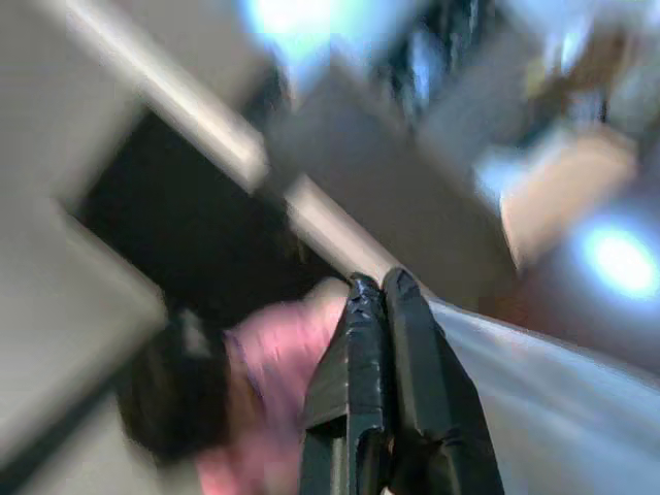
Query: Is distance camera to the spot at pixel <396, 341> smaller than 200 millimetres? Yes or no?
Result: yes
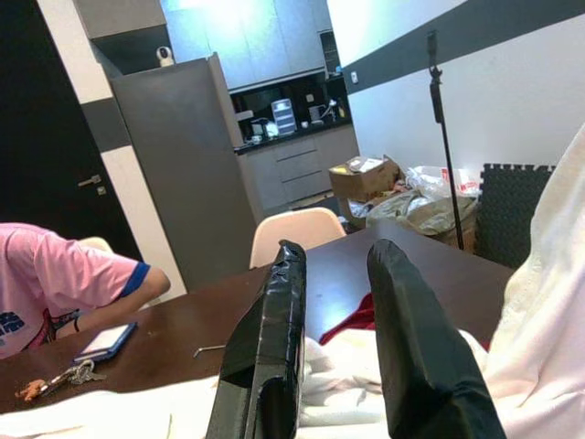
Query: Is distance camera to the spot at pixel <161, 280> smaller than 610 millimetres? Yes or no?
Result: no
